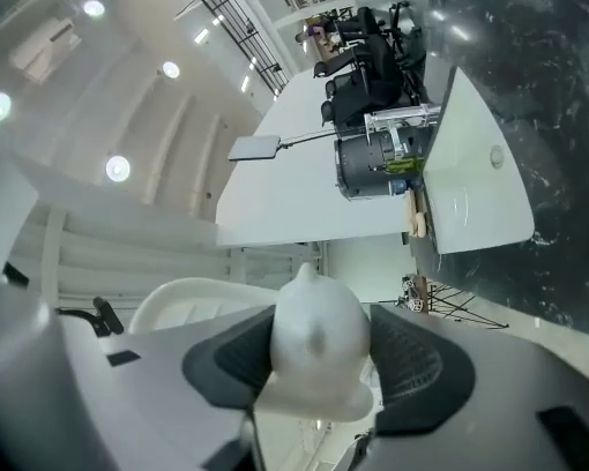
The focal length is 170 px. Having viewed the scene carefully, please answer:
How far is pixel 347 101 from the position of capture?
1450mm

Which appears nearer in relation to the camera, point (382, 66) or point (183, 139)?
point (382, 66)

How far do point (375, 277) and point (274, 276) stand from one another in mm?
2776

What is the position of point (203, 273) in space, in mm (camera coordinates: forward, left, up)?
(2064, 1109, -461)

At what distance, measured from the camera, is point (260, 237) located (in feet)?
5.514

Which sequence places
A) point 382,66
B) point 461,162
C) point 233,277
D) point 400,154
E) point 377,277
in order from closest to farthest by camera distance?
point 461,162 → point 400,154 → point 382,66 → point 233,277 → point 377,277

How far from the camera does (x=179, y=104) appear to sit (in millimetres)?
4018

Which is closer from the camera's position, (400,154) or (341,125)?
(400,154)

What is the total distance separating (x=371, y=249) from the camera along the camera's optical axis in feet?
15.193

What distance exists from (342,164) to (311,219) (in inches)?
24.07

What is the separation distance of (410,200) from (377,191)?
3.033ft

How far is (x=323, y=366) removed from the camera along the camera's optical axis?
8.7cm

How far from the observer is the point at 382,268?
4.355 metres

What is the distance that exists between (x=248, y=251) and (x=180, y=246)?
2.987 ft

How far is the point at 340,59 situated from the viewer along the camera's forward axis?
52.81 inches

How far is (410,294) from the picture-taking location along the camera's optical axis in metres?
1.256

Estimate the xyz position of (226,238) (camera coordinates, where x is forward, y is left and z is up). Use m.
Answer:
(1.887, 0.734, -0.036)

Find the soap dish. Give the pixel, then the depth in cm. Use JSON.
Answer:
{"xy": [319, 349], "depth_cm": 8.7}
